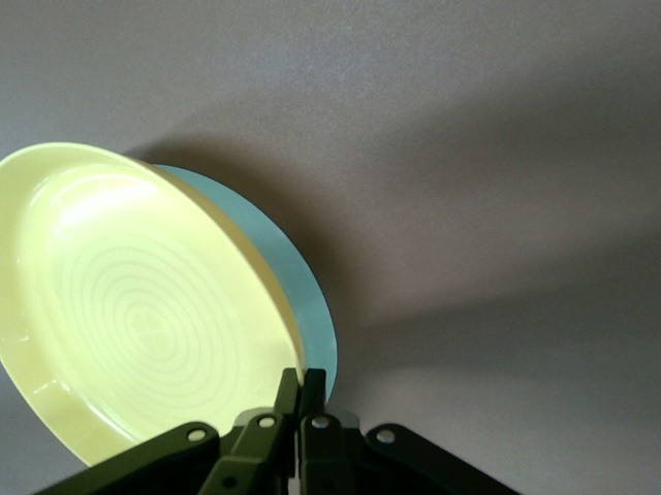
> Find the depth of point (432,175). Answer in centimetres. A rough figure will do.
15 centimetres.
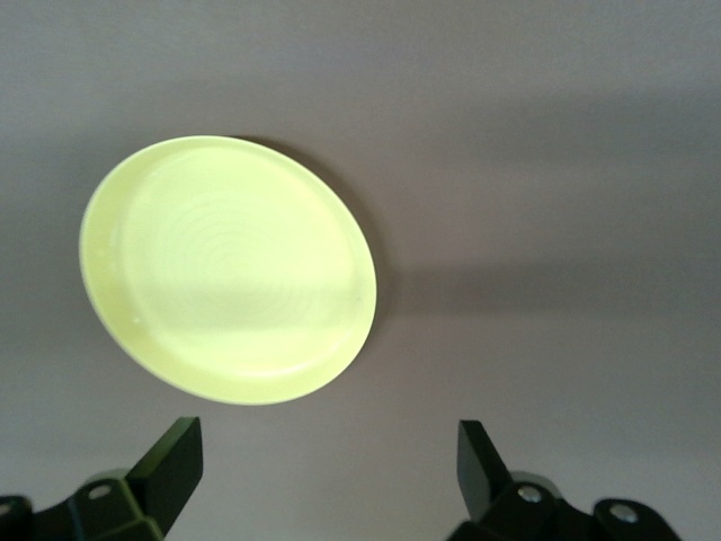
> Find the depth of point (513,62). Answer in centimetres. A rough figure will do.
22 centimetres.
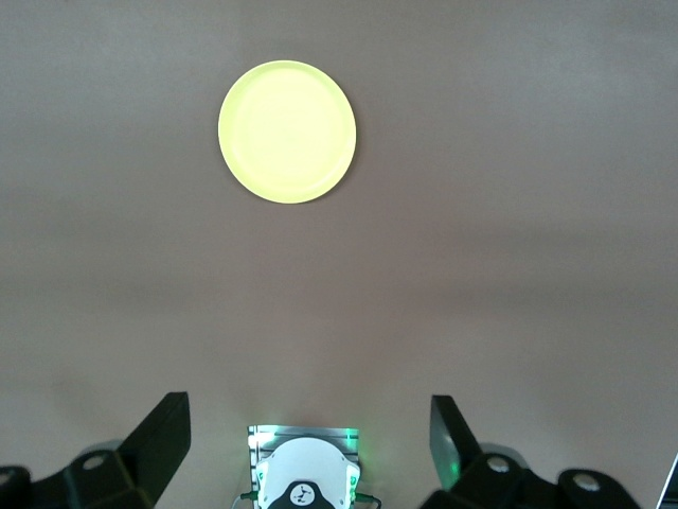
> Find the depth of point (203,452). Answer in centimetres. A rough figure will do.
74 centimetres.
